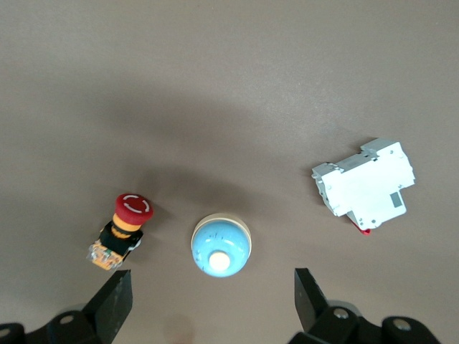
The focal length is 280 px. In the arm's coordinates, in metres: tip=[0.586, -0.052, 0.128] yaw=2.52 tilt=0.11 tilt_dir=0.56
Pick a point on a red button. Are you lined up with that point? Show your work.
Red button: pixel (133, 208)
Going straight down, the gripper lands at: (224, 202)
Gap right in the image ~ -0.087 m
Gap up in the image ~ 0.003 m
Image right, in the arm's axes = (cos(yaw), sin(yaw)) = (cos(2.52), sin(2.52)) = (-0.813, 0.582)
Image up, in the arm's axes = (-sin(yaw), cos(yaw)) = (-0.582, -0.813)
Move = gap right * image right + gap up * image up = -0.087 * (-0.813, 0.582) + 0.003 * (-0.582, -0.813) = (0.069, -0.053) m
Goal = tip + move = (0.586, -0.052) + (0.069, -0.053) = (0.655, -0.105) m
Distance to move = sqrt(0.069**2 + (-0.053)**2) = 0.087 m
Lined up (within 0.02 m)? 0.087 >= 0.02, so no
